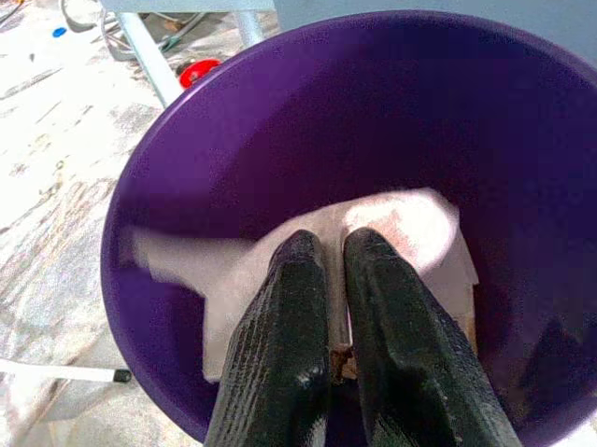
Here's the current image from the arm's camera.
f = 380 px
closest to lens, the spot at x=536, y=73 or the spot at x=277, y=119 - the spot at x=536, y=73
measured depth of the spot at x=362, y=223 - 11.1 centimetres
straight-line distance the spot at x=381, y=301 to the spot at x=575, y=71 - 20.3 centimetres
